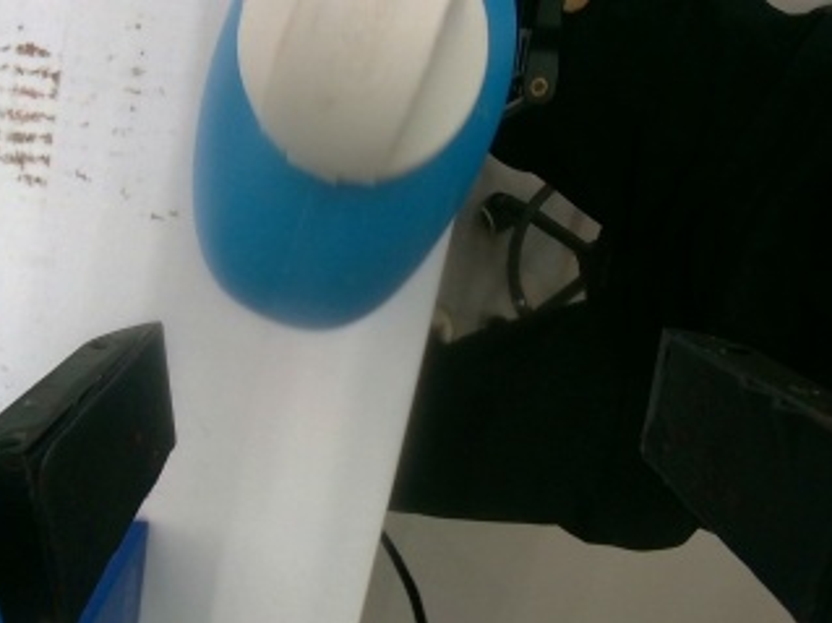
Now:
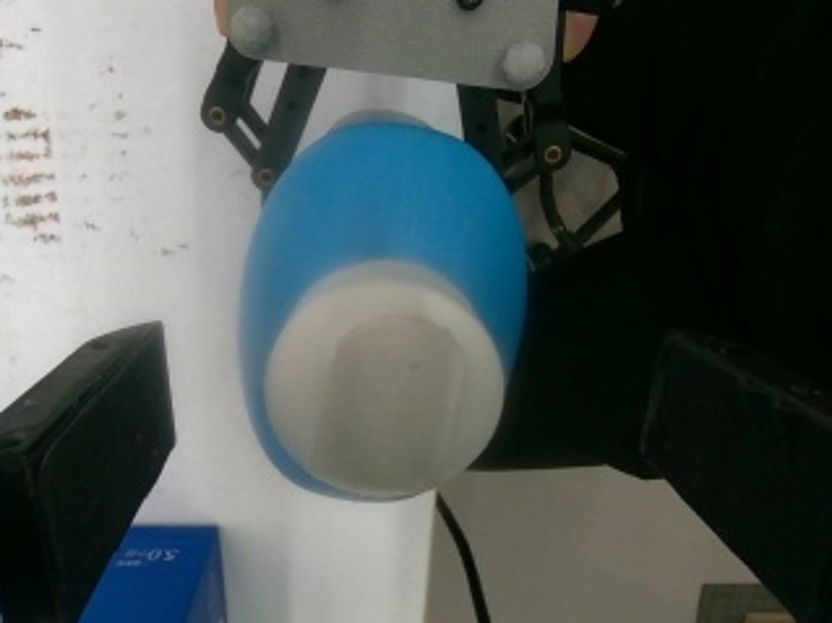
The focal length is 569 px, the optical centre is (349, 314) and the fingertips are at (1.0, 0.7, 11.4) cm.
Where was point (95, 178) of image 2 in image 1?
[97, 128]
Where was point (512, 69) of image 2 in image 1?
out of view
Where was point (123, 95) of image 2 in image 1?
[145, 53]
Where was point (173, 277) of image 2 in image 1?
[156, 244]
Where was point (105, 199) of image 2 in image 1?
[103, 151]
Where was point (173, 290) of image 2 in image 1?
[153, 258]
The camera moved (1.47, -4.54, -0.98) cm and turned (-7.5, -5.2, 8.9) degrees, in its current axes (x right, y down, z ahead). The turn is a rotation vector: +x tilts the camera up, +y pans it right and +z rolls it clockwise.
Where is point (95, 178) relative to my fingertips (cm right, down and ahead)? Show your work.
Match in image 1: (97, 128)
Lens distortion: small
Without the rotation = (97, 128) rotated by (7.5, 5.2, -8.9) degrees = (115, 89)
Shift in y = 89 - 178 = -89 px
Pixels from centre = 89 - 314 = -225 px
Depth = (focal length · move down - pixels from centre · move ahead) / shift = (569 · (-4.54) - (-225) · (-0.98)) / (-89) = (-2583.26 - 220.5) / (-89) = -2803.76 / (-89) = 31.5 cm
Right of the camera ≈ -14.2 cm
Down from the camera ≈ -7.6 cm
Offset = (right, down, depth) - fingertips = (-14.2, -7.6, 31.5) - (1.0, 0.7, 11.4) = (-15.2, -8.3, 20.1) cm
Between the fingers? no
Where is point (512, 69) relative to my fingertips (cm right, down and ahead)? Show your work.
Match in image 1: out of view, so can't triangulate
Depth by eye ≈ 14.3 cm
Right of the camera = (x - centre x) · depth / focal length = (512 - 349) · 14.3 / 569 = 4.1 cm
Down from the camera = (y - centre y) · depth / focal length = (69 - 314) · 14.3 / 569 = -6.2 cm
Offset = (right, down, depth) - fingertips = (4.1, -6.2, 14.3) - (1.0, 0.7, 11.4) = (3.1, -6.9, 2.9) cm
Between the fingers? no
